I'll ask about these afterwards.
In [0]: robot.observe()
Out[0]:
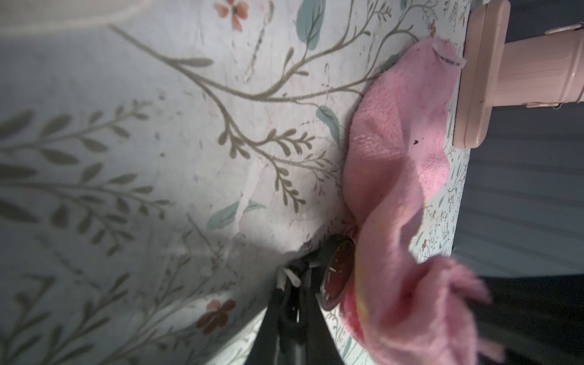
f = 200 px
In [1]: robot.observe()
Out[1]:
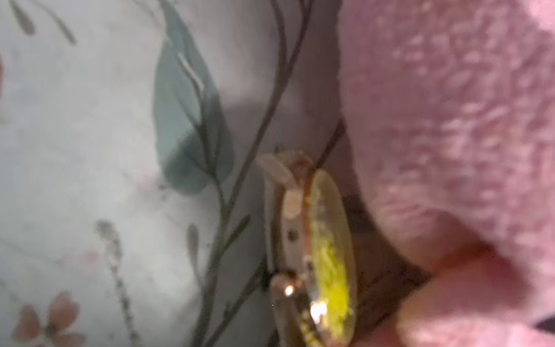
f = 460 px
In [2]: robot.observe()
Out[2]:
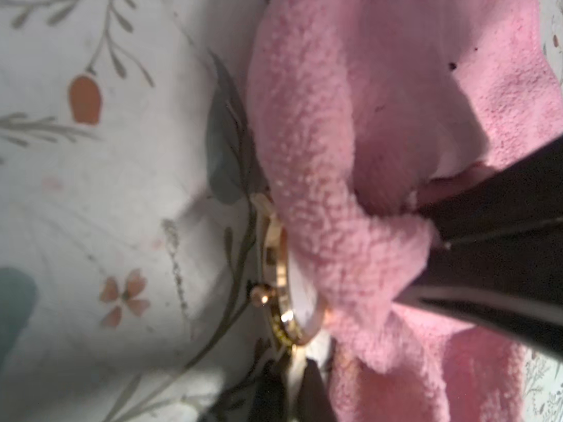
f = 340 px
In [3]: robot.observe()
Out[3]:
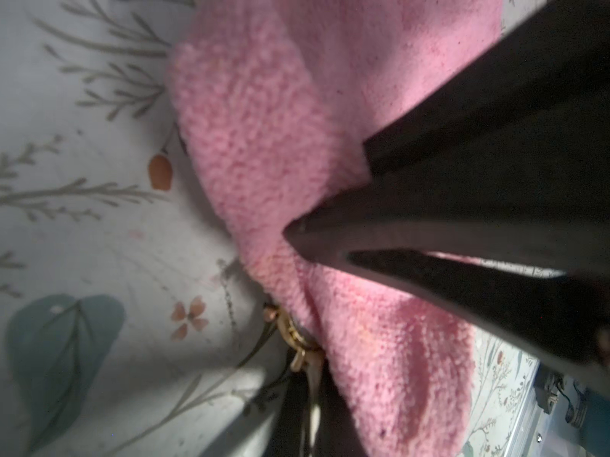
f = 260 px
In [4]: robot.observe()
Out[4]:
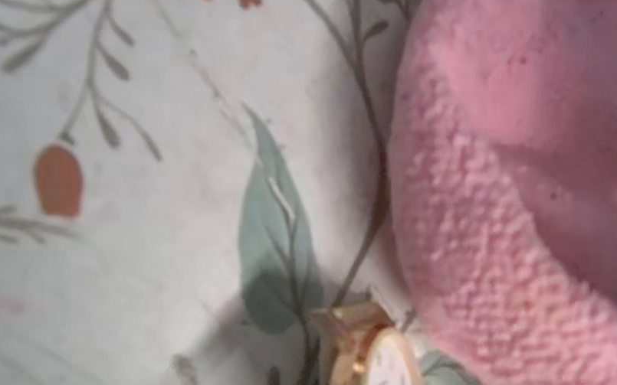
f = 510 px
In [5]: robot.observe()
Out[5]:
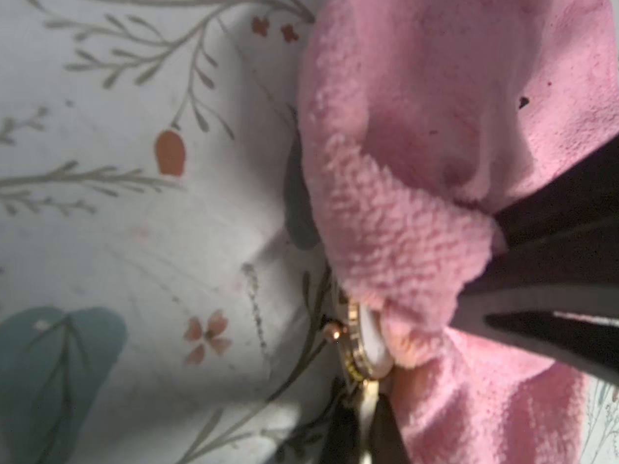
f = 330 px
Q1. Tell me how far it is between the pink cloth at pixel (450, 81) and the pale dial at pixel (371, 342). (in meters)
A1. 0.072 m

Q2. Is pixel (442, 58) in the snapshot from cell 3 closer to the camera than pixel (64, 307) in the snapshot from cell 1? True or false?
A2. false

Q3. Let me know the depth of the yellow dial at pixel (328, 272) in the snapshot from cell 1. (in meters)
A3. 0.088 m

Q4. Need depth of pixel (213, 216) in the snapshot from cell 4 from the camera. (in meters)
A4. 0.080 m

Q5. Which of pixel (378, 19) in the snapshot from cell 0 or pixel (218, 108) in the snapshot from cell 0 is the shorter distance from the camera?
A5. pixel (218, 108) in the snapshot from cell 0

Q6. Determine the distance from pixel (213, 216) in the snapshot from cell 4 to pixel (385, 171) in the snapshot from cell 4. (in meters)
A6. 0.033 m

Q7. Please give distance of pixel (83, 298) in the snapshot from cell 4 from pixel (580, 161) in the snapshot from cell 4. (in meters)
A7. 0.094 m

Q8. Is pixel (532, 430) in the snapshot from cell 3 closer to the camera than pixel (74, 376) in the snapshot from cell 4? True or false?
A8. false

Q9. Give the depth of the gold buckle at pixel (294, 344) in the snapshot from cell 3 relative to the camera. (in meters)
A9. 0.090 m

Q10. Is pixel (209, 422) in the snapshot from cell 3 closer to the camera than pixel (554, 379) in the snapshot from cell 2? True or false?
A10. true

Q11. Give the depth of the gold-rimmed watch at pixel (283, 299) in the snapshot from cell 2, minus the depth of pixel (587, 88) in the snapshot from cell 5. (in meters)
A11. -0.029 m

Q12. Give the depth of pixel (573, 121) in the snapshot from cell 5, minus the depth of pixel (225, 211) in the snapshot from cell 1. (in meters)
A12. 0.030 m

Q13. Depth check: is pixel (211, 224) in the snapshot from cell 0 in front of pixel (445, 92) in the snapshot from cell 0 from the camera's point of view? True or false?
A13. true

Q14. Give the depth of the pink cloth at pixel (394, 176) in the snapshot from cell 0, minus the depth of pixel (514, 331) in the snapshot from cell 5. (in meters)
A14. 0.031 m

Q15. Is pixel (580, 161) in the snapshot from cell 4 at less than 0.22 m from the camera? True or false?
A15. true

